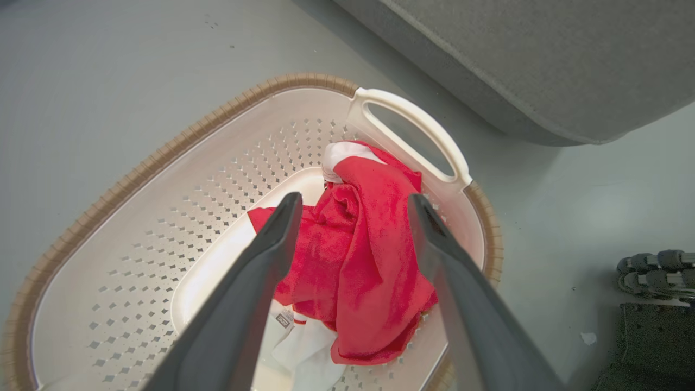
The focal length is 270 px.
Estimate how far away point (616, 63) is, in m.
0.203
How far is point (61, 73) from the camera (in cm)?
35.0
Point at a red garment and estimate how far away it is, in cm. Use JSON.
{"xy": [355, 285], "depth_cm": 19.8}
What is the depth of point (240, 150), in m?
0.223
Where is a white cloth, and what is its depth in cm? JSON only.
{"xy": [339, 151], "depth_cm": 24.2}
